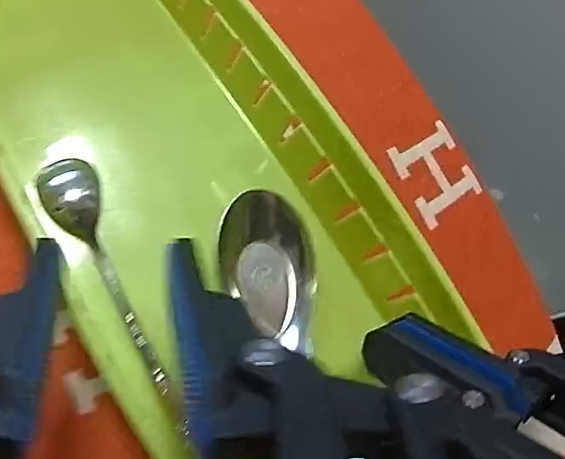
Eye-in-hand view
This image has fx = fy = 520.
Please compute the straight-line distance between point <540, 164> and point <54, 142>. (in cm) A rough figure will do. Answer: 56cm.
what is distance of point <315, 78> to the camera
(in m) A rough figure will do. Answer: 0.26m.
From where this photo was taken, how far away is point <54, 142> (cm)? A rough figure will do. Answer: 20cm.
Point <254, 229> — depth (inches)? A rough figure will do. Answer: 8in.
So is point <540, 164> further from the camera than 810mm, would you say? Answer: No.
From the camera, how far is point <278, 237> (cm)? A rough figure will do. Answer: 21cm.
